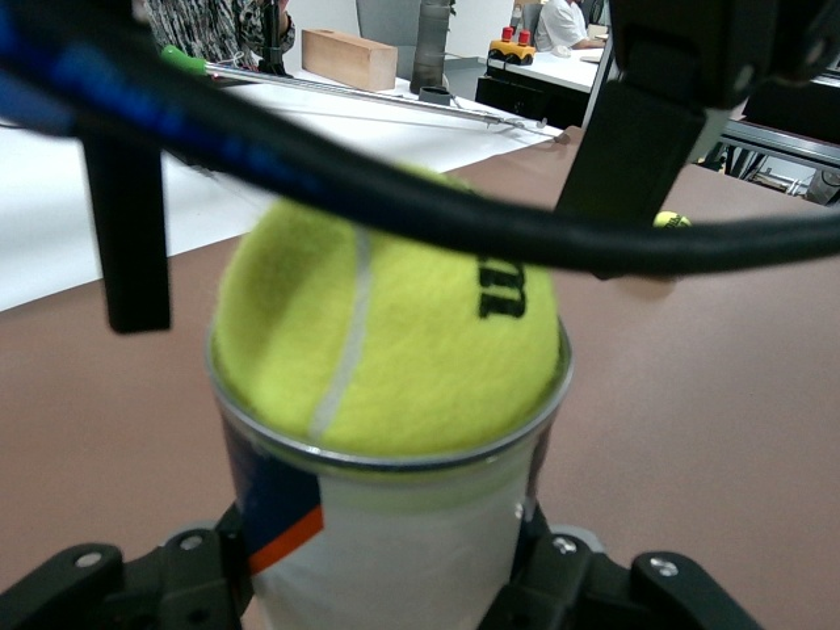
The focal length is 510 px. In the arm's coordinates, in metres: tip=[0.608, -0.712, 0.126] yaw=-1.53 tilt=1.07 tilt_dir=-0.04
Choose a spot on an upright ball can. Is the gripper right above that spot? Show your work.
Upright ball can: pixel (394, 551)
Going straight down, the gripper lands: below the picture
Offset right in the picture ≈ -0.002 m
Offset up in the picture ≈ -0.047 m (as if seen from straight overhead; perspective puts the point's pixel above the landing spot)
Picture right, in the arm's axes = (cos(yaw), sin(yaw)) = (cos(-1.53), sin(-1.53)) = (0.041, -0.999)
Picture up, in the arm's axes = (-sin(yaw), cos(yaw)) = (0.999, 0.041)
Move = offset right · picture right + offset up · picture up = -0.002 · (0.041, -0.999) + (-0.047) · (0.999, 0.041) = (-0.047, 0.000) m
New position = tip + move = (0.608, -0.712) + (-0.047, 0.000) = (0.561, -0.712) m
Length of the move = √((-0.047)² + 0.000²) = 0.047 m
Lined up (within 0.02 m)? 0.047 ≥ 0.02, so no
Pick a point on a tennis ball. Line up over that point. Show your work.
Tennis ball: pixel (387, 335)
Going straight down, the gripper lands: below the picture
Offset right in the picture ≈ -0.008 m
Offset up in the picture ≈ -0.037 m (as if seen from straight overhead; perspective puts the point's pixel above the landing spot)
Picture right, in the arm's axes = (cos(yaw), sin(yaw)) = (cos(-1.53), sin(-1.53)) = (0.041, -0.999)
Picture up, in the arm's axes = (-sin(yaw), cos(yaw)) = (0.999, 0.041)
Move = offset right · picture right + offset up · picture up = -0.008 · (0.041, -0.999) + (-0.037) · (0.999, 0.041) = (-0.037, 0.006) m
New position = tip + move = (0.608, -0.712) + (-0.037, 0.006) = (0.571, -0.706) m
Length of the move = √((-0.037)² + 0.006²) = 0.037 m
Already lined up (within 0.02 m)? 0.037 ≥ 0.02, so no
